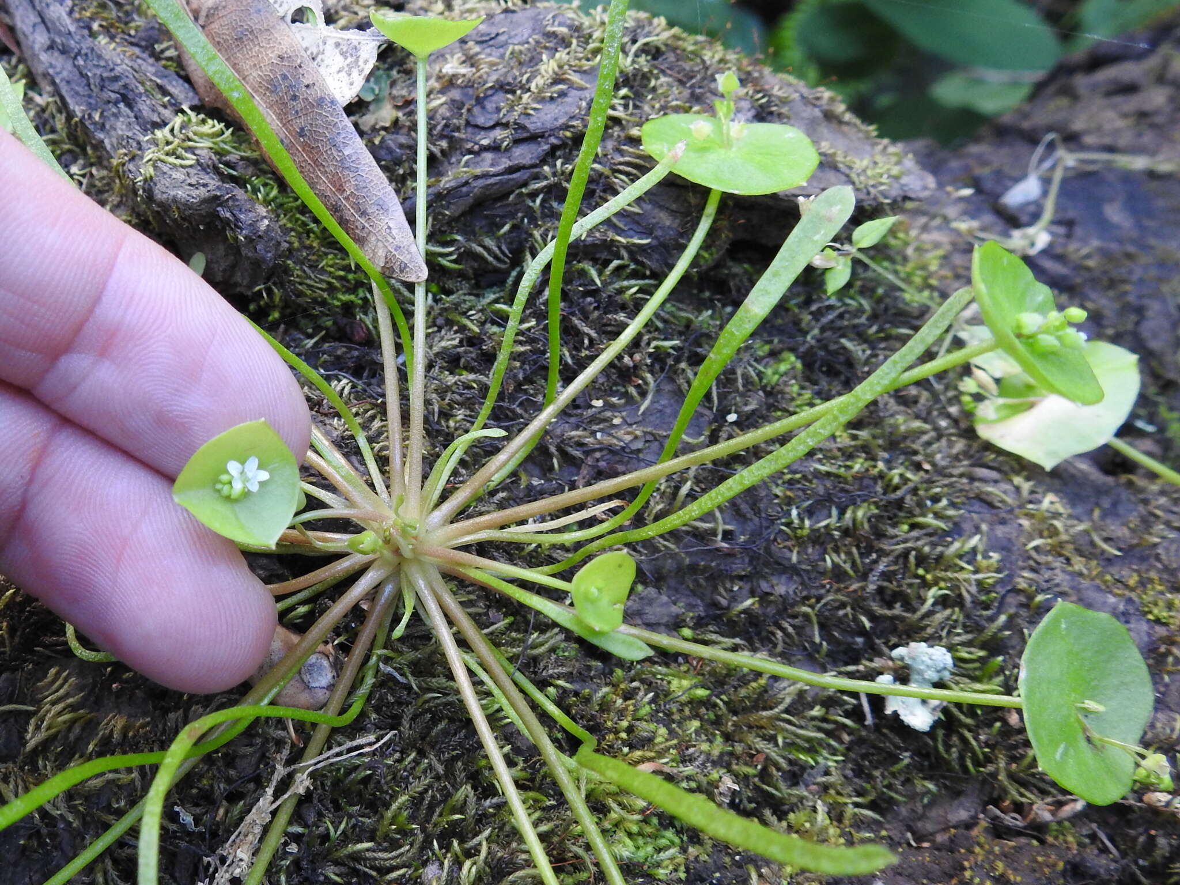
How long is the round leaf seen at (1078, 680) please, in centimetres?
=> 2.1 centimeters.
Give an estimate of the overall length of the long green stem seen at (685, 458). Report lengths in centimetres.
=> 6.7 centimeters.
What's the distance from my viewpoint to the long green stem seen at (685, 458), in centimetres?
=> 9.9 centimeters.
